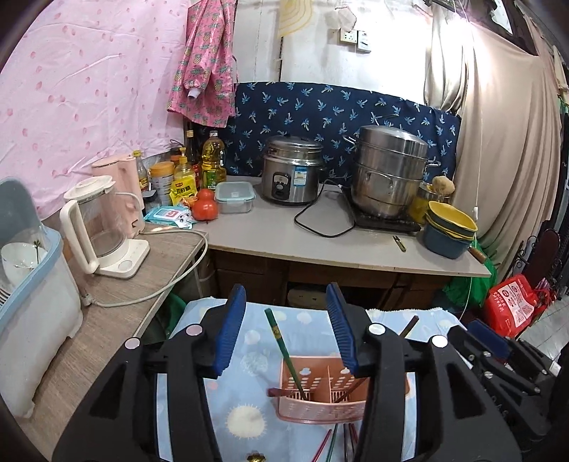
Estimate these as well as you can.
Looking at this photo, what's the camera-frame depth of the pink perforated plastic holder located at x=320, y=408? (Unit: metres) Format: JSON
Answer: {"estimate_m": 0.201}
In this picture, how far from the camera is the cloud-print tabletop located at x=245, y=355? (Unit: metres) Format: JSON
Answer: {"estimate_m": 0.363}
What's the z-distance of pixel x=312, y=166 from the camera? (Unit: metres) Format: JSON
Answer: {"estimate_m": 0.814}
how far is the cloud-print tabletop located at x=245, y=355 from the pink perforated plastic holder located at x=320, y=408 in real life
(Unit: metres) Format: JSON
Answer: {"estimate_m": 0.201}
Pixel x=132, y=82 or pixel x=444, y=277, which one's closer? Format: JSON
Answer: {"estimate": "pixel x=132, y=82"}
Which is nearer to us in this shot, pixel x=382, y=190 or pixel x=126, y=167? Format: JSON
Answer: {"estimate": "pixel x=126, y=167"}
